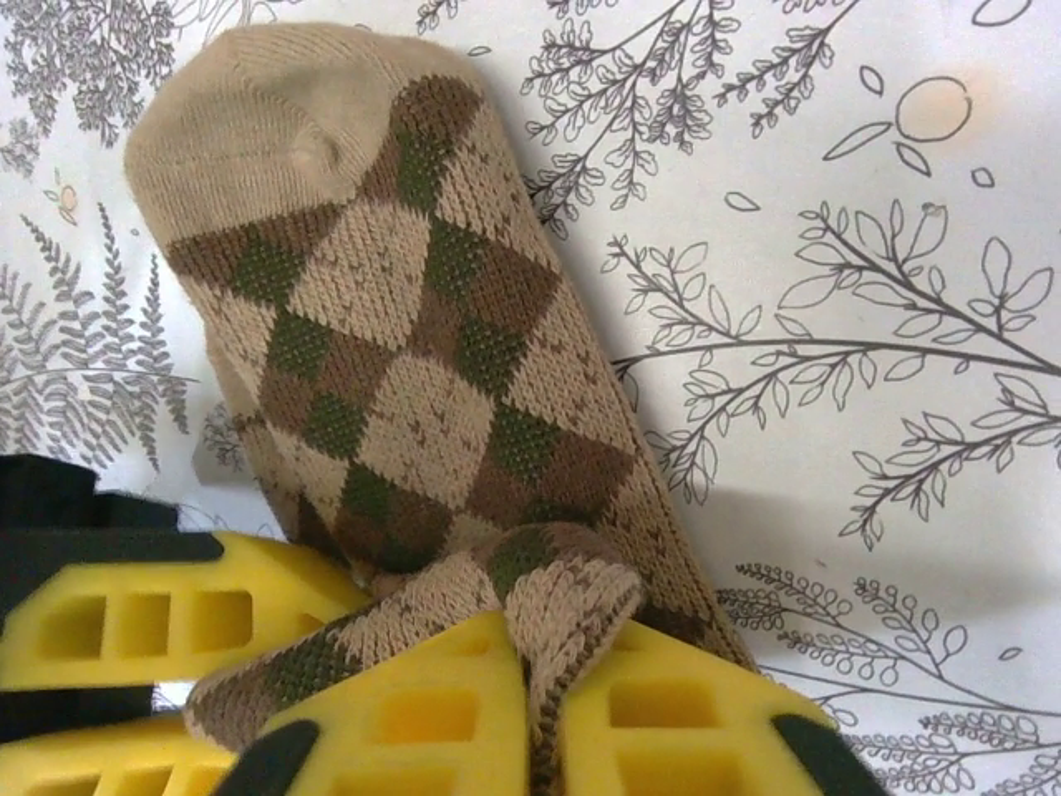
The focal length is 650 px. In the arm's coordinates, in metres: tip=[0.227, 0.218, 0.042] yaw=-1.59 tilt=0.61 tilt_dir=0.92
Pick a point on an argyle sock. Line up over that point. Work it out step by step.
Argyle sock: pixel (415, 365)
Spot straight below the gripper: (623, 573)
Offset right in the picture ≈ -0.032 m
Offset up in the picture ≈ 0.039 m
Picture right, in the arm's axes = (cos(yaw), sin(yaw)) = (cos(-1.59), sin(-1.59)) = (-0.019, -1.000)
Picture up, in the arm's axes = (-sin(yaw), cos(yaw)) = (1.000, -0.019)
Move = offset right · picture right + offset up · picture up = -0.032 · (-0.019, -1.000) + 0.039 · (1.000, -0.019) = (0.040, 0.031) m
New position = tip + move = (0.227, 0.218) + (0.040, 0.031) = (0.267, 0.249) m
Length of the move = √(0.040² + 0.031²) = 0.051 m
Lined up already (within 0.02 m)? 0.051 ≥ 0.02, so no
